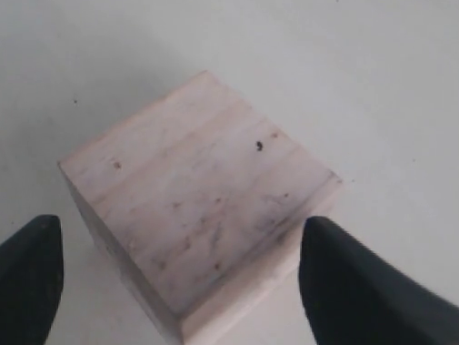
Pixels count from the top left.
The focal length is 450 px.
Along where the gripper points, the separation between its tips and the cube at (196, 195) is 0.9 centimetres.
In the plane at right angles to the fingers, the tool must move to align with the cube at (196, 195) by 0.5 centimetres to the right and 0.9 centimetres up.
